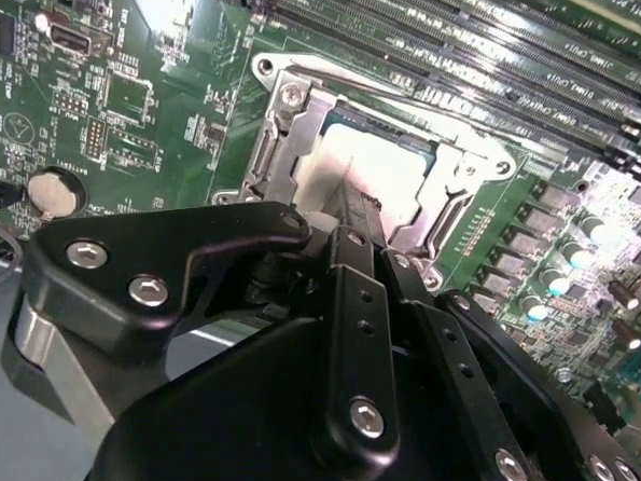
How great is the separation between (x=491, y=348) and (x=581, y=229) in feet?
0.298

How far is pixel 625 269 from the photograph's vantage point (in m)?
0.177

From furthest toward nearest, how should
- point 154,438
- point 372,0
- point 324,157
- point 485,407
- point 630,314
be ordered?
point 630,314 > point 324,157 > point 372,0 > point 485,407 > point 154,438

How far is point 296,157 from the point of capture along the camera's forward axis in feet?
0.517

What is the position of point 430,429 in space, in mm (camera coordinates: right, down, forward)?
(20, 34, 78)

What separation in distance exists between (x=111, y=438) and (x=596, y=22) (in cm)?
17.0

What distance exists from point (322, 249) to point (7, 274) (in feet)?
0.488

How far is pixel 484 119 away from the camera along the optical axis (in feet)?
0.495

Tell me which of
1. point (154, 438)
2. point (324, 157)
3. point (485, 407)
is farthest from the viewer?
point (324, 157)

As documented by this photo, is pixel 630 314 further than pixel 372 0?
Yes

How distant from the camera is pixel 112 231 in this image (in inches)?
3.17

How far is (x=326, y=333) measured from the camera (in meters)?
0.083

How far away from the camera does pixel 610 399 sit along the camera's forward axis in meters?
0.197

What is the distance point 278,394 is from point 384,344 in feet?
0.076

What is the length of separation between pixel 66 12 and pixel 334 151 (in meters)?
0.105

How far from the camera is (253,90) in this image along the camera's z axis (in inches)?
6.05

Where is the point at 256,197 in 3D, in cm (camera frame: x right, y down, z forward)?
(-2.5, -1.7, 16.7)

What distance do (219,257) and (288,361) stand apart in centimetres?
2.9

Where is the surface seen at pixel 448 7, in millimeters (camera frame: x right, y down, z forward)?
(41, -75, 135)

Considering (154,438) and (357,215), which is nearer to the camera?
(154,438)

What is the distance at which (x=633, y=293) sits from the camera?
178 mm

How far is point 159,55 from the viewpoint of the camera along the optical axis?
0.150 metres

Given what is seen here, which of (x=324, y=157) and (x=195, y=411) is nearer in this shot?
(x=195, y=411)
